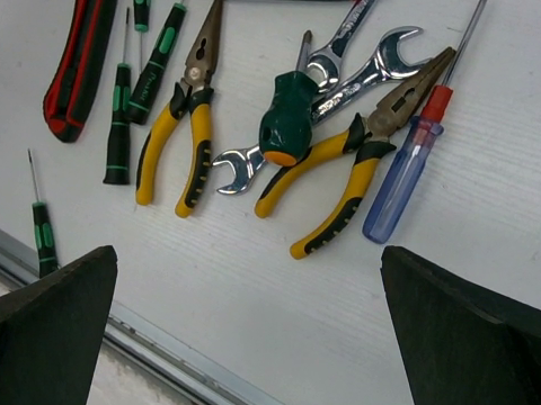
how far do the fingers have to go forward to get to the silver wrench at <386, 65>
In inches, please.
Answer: Around 6.5 in forward.
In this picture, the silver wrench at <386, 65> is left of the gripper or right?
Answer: It's right for the silver wrench at <386, 65>.
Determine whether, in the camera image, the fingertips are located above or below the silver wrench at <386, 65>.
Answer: In the camera image, the fingertips are below the silver wrench at <386, 65>.
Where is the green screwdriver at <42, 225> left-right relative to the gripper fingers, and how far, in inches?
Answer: Maybe 6.9 in to the left.
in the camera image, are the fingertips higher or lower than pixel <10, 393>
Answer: In the camera image, the fingertips appear higher than pixel <10, 393>.
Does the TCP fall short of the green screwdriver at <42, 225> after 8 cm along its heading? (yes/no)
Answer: yes
